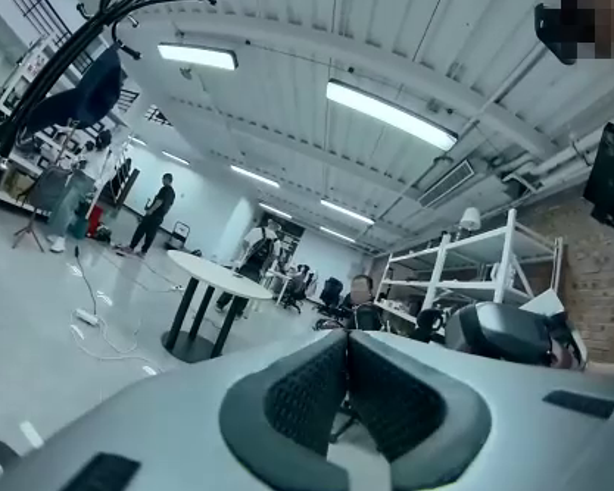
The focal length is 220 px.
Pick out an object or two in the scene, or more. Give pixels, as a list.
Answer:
- dark cap (94, 93)

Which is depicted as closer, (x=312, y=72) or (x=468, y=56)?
(x=468, y=56)

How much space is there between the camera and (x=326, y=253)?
4965 mm

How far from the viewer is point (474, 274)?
7.176ft

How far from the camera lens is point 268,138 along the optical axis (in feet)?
10.912

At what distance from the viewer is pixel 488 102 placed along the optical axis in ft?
3.592

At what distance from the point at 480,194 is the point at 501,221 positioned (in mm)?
428

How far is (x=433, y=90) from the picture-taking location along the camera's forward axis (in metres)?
1.283

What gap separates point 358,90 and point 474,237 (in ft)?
5.188

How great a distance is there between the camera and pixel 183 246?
17.011ft

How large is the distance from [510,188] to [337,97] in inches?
76.83

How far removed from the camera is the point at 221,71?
2324 mm

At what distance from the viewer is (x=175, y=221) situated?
5197 millimetres

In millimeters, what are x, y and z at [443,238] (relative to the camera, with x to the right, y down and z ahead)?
(1457, -50, 2092)

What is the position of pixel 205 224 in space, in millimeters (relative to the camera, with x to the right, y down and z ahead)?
(-2393, -469, 5098)

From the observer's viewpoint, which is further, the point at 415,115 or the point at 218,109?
the point at 218,109

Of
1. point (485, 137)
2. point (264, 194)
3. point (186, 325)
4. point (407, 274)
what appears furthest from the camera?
point (264, 194)

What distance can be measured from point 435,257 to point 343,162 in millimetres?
1931
